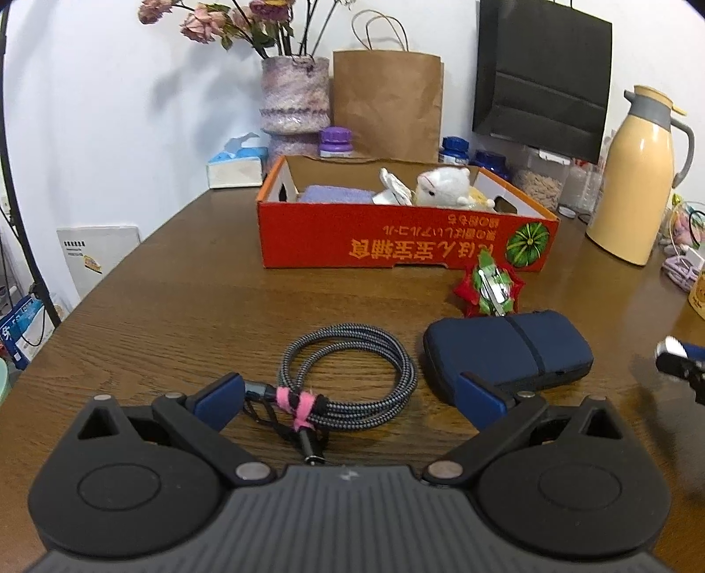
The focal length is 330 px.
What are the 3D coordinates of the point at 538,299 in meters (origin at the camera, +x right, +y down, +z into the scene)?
(0.198, 0.006, 0.307)

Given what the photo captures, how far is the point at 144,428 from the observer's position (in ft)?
0.264

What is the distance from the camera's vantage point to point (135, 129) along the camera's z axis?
629 mm

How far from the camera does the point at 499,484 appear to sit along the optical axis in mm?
51

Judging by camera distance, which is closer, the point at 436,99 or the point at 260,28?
the point at 260,28

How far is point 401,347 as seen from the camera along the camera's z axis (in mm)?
223

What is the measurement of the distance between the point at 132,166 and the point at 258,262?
0.670 metres

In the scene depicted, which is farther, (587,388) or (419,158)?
(419,158)

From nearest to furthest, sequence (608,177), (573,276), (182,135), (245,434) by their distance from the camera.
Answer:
1. (245,434)
2. (573,276)
3. (608,177)
4. (182,135)

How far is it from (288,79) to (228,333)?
0.454 meters

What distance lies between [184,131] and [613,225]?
2.980 ft

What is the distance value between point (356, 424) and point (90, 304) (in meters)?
0.291

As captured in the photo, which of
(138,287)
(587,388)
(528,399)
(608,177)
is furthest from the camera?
(608,177)

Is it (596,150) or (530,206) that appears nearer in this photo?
(530,206)

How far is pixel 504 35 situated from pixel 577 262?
41.6 centimetres

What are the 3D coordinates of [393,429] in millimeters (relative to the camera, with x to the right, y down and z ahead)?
(26, 81, 183)

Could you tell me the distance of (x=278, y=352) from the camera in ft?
0.762

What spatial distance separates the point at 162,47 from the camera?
51.1cm

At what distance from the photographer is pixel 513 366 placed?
193 millimetres

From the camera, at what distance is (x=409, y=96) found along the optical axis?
51.6 centimetres

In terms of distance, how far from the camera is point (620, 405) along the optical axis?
0.187m

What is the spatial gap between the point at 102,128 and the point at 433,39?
33.62 inches

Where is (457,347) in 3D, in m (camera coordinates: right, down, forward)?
(0.070, 0.035, 0.207)
